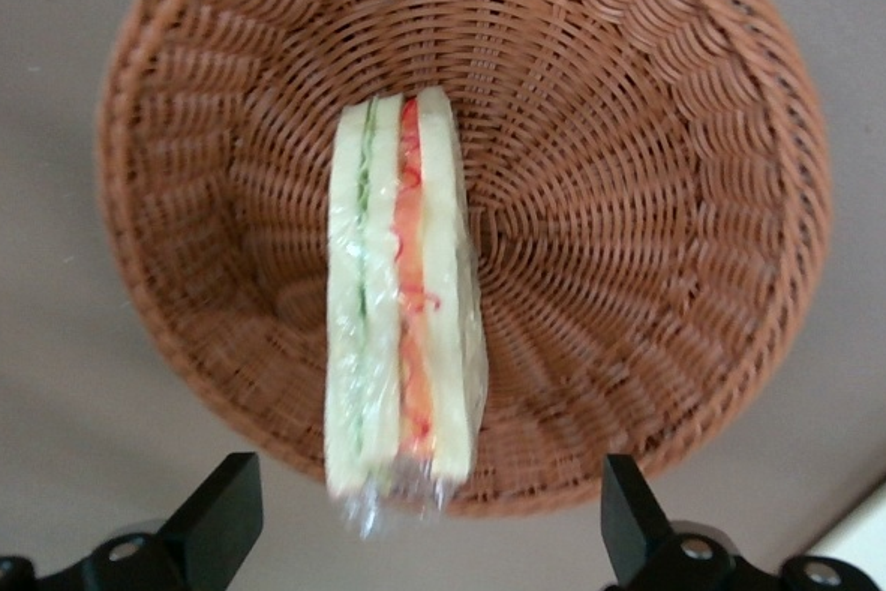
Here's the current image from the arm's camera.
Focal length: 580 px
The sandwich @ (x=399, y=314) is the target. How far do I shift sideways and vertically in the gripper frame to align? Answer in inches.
It's 0.6 in left and 1.2 in up in the gripper's frame.
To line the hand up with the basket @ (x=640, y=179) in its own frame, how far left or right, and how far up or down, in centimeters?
The in-plane displacement from the gripper axis to the basket @ (x=640, y=179) amounts to 8.7 cm right and 7.9 cm up.
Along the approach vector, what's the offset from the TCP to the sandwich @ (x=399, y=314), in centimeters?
About 4.8 cm.
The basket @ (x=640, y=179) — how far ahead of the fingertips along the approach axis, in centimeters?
It's 11.6 cm.
